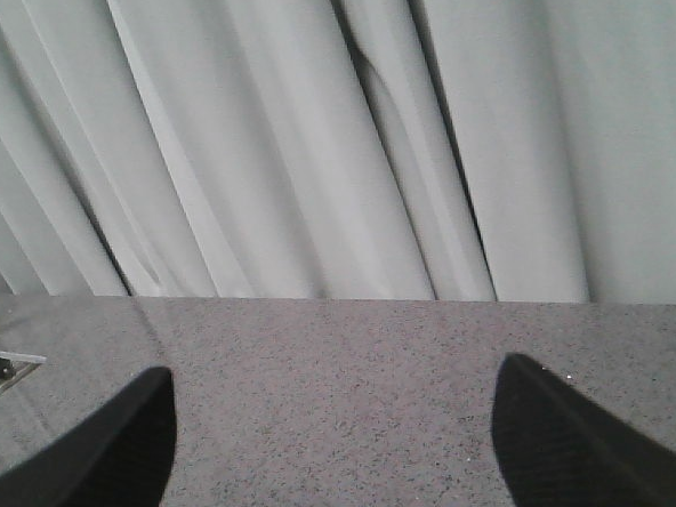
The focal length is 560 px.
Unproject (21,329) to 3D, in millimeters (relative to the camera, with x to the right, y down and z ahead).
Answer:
(-581, 139, 1035)

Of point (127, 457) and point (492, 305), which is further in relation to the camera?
point (492, 305)

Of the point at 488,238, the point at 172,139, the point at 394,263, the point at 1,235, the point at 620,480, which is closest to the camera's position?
the point at 620,480

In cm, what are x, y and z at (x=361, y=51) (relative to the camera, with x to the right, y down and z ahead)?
(2.5, -21.6, 59.8)

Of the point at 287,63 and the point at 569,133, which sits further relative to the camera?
the point at 287,63

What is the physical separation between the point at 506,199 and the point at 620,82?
0.14 metres

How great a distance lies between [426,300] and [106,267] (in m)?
0.63

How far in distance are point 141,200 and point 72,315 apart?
1.030ft

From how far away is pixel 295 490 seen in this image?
0.47m

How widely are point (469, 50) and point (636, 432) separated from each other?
0.48m

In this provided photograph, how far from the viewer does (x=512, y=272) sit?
605 mm

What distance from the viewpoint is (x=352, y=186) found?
0.65m

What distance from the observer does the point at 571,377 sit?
0.49 meters

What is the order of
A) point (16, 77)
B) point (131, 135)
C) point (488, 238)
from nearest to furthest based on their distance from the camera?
point (488, 238), point (131, 135), point (16, 77)

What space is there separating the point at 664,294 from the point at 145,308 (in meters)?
0.74

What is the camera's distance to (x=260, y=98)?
69.9 centimetres

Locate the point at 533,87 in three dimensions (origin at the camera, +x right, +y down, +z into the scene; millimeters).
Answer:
(179, -152, 512)

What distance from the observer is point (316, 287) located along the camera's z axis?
788 mm

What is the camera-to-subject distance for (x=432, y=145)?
576 millimetres

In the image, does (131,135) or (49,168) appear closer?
(131,135)

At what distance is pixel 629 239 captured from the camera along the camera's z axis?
549 mm

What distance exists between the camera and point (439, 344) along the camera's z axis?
59.2 centimetres

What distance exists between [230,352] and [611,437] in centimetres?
66.6
